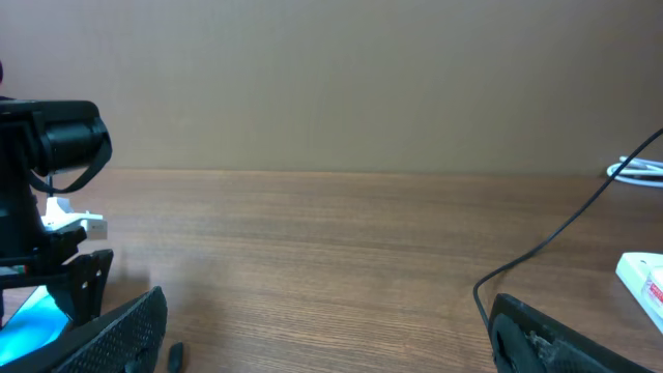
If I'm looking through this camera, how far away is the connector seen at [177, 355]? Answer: It's 29.3 cm away.
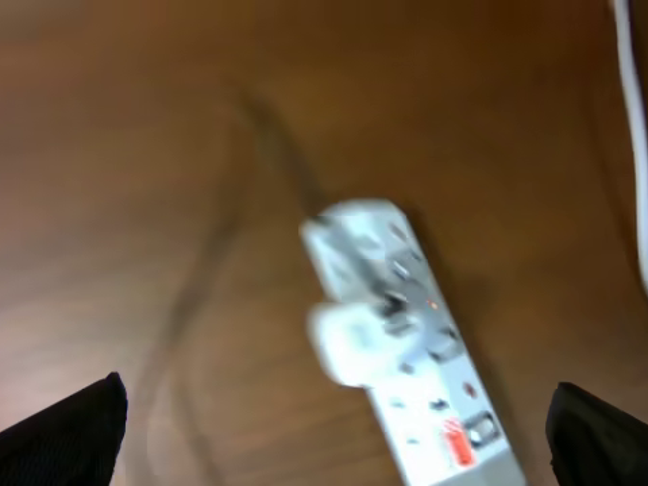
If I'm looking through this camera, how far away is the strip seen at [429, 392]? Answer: It's 26.3 cm away.
